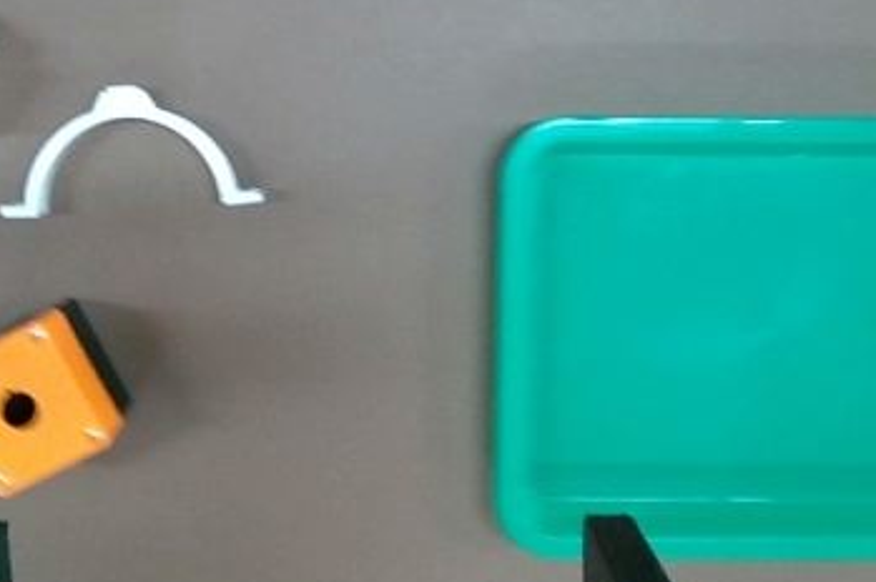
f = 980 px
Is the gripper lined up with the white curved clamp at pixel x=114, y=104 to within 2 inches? Nope
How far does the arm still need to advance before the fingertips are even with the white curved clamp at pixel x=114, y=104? Around 411 millimeters
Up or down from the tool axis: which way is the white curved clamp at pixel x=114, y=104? Up
